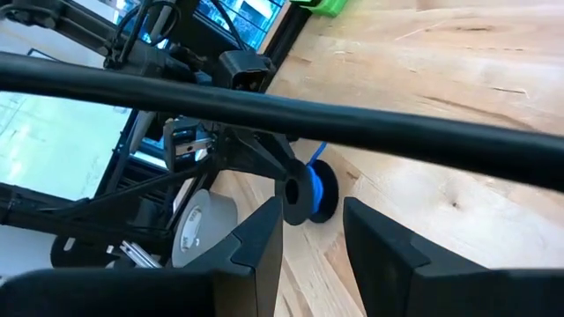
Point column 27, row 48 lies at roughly two hundred forty centimetres from the camera.
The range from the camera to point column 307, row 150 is thirty-six centimetres.
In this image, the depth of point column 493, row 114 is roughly twenty centimetres.
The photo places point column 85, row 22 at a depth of thirty-five centimetres.
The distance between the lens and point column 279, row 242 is nine centimetres.
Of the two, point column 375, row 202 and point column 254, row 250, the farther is point column 375, row 202.
